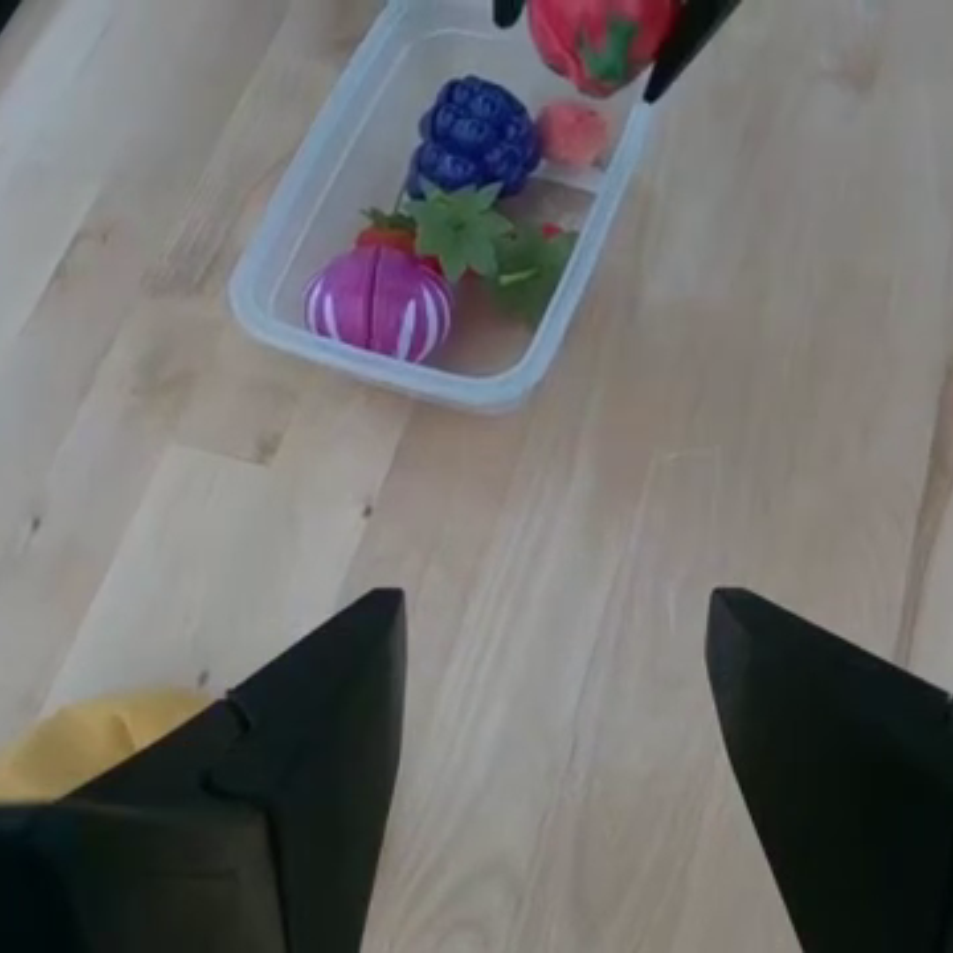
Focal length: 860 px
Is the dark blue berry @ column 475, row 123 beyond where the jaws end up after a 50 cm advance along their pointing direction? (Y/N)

N

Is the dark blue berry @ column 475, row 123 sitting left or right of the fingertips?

Left

